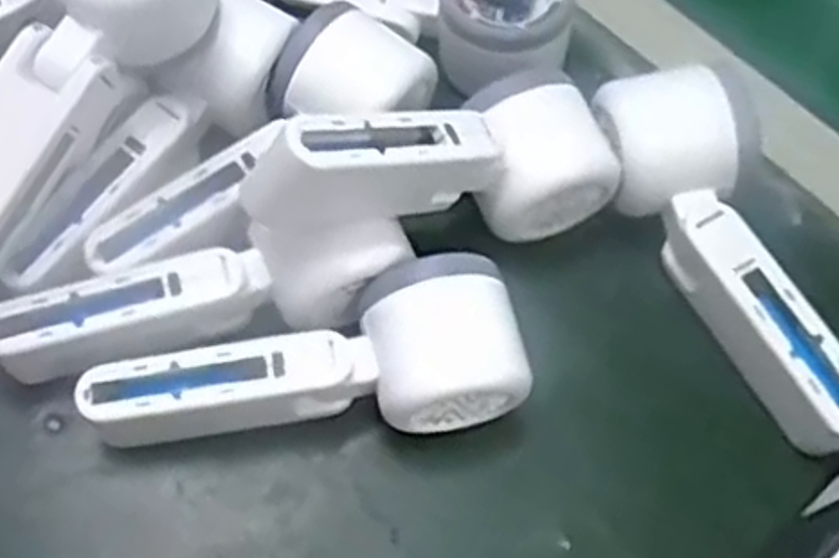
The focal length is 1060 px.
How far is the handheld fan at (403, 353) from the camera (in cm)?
40.8
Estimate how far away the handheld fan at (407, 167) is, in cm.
41.2
